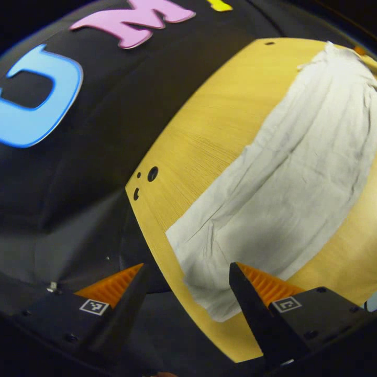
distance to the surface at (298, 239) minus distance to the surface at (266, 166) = -75 millimeters
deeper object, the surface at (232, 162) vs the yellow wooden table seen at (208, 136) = The yellow wooden table seen at (208, 136)
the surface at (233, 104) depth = 353 millimeters
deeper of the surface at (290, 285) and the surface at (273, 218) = The surface at (273, 218)
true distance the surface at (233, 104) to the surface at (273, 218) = 317 millimeters
